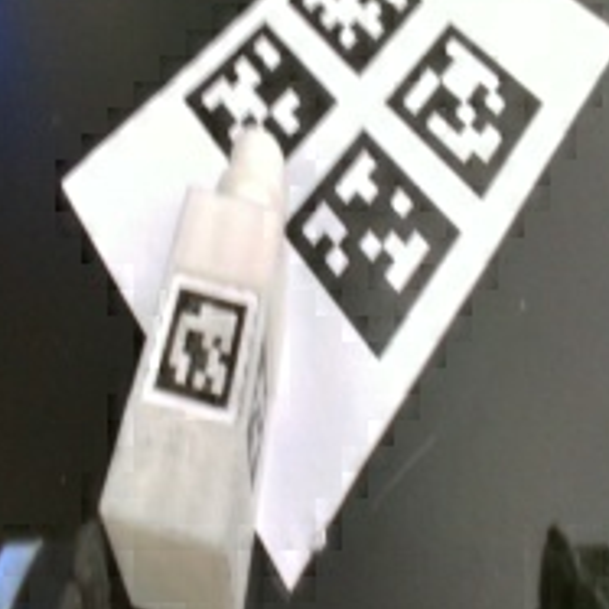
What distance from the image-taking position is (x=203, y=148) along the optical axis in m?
0.209

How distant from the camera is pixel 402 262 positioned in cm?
18.5

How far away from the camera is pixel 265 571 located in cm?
14.3

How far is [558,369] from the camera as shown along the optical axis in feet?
0.550

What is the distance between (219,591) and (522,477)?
90 mm

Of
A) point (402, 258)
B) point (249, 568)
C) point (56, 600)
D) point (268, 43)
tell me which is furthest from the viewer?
point (268, 43)

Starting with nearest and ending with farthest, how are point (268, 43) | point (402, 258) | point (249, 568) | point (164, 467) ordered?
point (164, 467) < point (249, 568) < point (402, 258) < point (268, 43)

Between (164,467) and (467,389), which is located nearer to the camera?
(164,467)

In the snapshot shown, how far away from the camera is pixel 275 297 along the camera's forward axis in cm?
15.1

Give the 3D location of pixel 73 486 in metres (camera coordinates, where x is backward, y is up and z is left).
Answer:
(-0.153, -0.031, 0.069)

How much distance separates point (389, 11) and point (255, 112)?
0.073 meters

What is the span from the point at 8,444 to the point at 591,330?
0.620 feet

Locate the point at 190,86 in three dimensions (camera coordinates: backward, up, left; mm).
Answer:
(-224, 54, 50)

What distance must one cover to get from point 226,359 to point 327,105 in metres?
0.106

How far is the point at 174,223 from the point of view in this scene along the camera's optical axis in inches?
7.60

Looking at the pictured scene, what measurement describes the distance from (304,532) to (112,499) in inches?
2.13

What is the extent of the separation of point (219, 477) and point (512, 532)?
0.084m

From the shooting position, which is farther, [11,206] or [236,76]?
[236,76]

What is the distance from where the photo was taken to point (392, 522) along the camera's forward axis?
14.8 cm

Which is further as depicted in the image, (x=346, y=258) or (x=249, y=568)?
(x=346, y=258)

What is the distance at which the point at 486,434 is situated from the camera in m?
0.159

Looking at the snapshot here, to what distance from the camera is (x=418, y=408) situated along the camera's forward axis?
0.532ft

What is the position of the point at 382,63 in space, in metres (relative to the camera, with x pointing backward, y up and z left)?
(-0.229, 0.060, -0.035)
